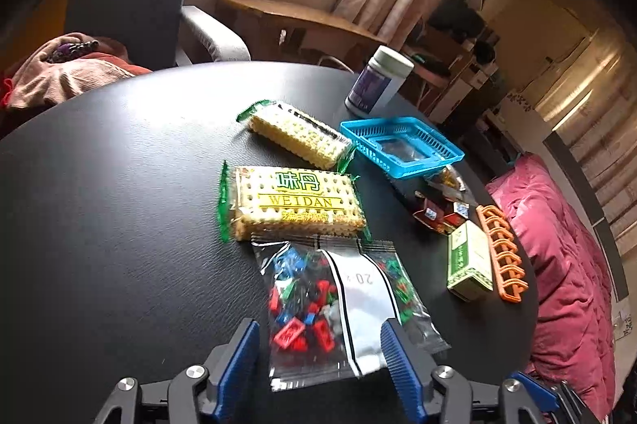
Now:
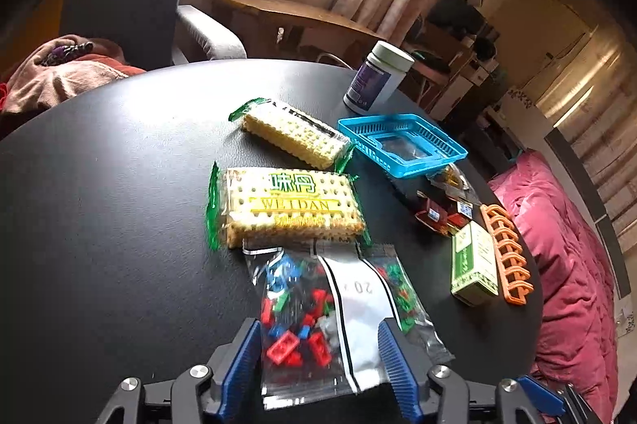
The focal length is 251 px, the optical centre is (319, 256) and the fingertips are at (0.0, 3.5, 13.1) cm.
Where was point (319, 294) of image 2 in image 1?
[323, 284]
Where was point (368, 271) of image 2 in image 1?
[369, 264]
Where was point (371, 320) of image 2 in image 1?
[372, 309]
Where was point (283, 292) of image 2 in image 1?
[290, 281]
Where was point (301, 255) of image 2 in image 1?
[306, 248]
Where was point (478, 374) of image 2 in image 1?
[475, 368]
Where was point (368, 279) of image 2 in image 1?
[368, 272]
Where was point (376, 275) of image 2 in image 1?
[376, 268]
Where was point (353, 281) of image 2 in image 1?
[354, 273]
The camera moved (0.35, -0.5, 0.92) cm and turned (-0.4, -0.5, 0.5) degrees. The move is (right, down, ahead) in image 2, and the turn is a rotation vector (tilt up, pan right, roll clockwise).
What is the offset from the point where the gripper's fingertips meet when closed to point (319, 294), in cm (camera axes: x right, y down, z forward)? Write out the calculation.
Match in image 1: (323, 284)
Lens distortion: small
Corrected for the turn = (323, 284) rotated by (0.4, 0.5, -0.5) degrees = (325, 282)
Shift in y = 282 - 294 = -12 px
Pixels from centre = 282 - 256 = 26 px
Depth = (focal length * move down - pixels from centre * move ahead) / shift = (251 * (-0.5) - 26 * 0.92) / (-12) = (-125.5 - 23.92) / (-12) = -149.42 / (-12) = 12.5 cm
Right of the camera = (x - centre x) * depth / focal length = (319 - 319) * 12.5 / 251 = 0.0 cm
Down from the camera = (y - centre y) * depth / focal length = (294 - 256) * 12.5 / 251 = 1.9 cm
Offset = (right, down, depth) - fingertips = (0.0, 1.9, 12.5) - (0.0, 3.5, 13.1) = (0.0, -1.6, -0.6) cm
If I closed now, would that point be between the fingertips? maybe
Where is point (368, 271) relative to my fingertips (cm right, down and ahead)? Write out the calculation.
Match in image 1: (369, 264)
Lens distortion: small
Corrected for the turn = (369, 264) rotated by (0.4, 0.5, -0.5) degrees = (371, 262)
Shift in y = 262 - 271 = -9 px, too small to triangulate
Depth by eye ~ 14.8 cm
Right of the camera = (x - centre x) * depth / focal length = (368 - 319) * 14.8 / 251 = 2.9 cm
Down from the camera = (y - centre y) * depth / focal length = (271 - 256) * 14.8 / 251 = 0.9 cm
Offset = (right, down, depth) - fingertips = (2.9, 0.9, 14.8) - (0.0, 3.5, 13.1) = (2.9, -2.6, 1.7) cm
If I closed now, would that point be between the fingertips? no
